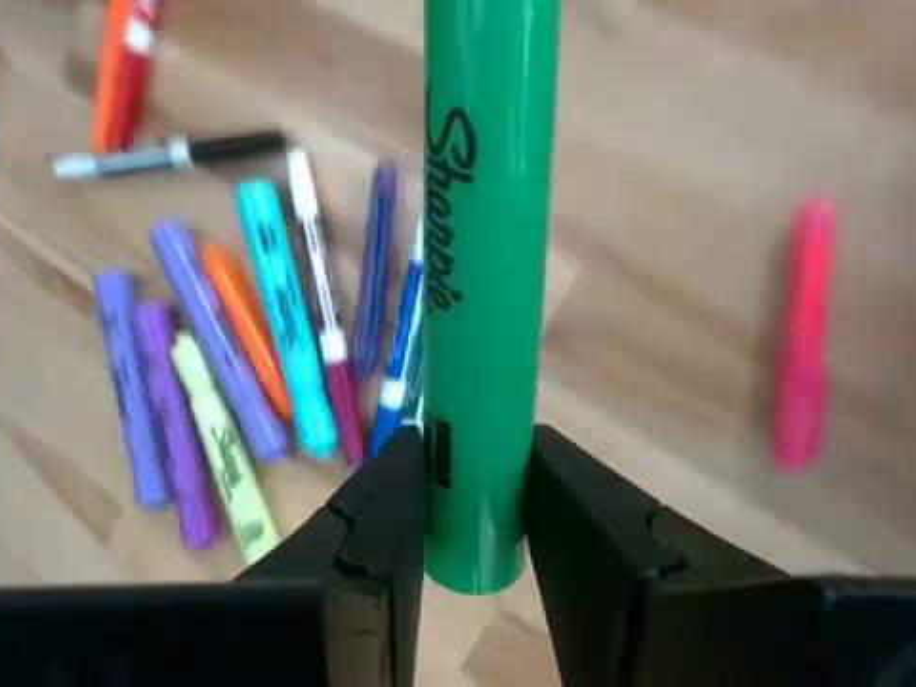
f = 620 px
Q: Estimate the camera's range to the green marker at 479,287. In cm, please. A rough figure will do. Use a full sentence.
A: The distance from the camera to the green marker at 479,287 is 8 centimeters.
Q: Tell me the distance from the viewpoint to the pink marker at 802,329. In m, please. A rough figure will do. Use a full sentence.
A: The estimated depth of the pink marker at 802,329 from the camera is 0.20 meters.
